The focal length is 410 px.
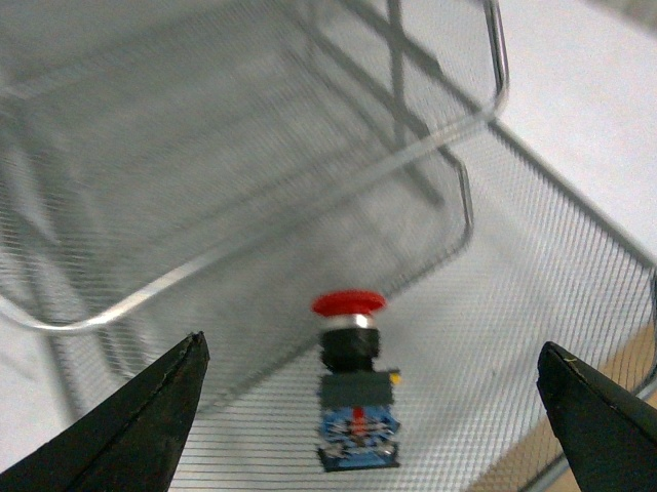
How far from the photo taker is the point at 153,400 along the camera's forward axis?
7.6 centimetres

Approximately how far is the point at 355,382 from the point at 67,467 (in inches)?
5.15

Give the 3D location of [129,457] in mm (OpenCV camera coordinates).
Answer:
(-35, 36, 71)

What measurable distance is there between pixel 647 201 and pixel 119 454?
389 mm

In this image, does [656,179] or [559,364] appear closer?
[559,364]

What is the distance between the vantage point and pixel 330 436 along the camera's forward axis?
174mm

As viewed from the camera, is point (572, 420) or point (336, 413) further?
point (336, 413)

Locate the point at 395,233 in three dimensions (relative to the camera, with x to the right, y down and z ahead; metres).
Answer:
(0.053, -0.015, 0.322)

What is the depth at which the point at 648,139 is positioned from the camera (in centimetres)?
37.1

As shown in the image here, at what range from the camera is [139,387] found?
0.08m

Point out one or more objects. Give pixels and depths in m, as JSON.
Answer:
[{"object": "button", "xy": [354, 394], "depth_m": 0.176}]

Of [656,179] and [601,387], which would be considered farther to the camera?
[656,179]

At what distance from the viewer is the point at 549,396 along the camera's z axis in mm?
95

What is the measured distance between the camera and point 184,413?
0.09 metres

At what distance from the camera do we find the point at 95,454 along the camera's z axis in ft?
0.21

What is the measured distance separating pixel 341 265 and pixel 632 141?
296 millimetres

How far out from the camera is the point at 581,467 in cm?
8.5

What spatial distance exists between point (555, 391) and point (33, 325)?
0.16 m
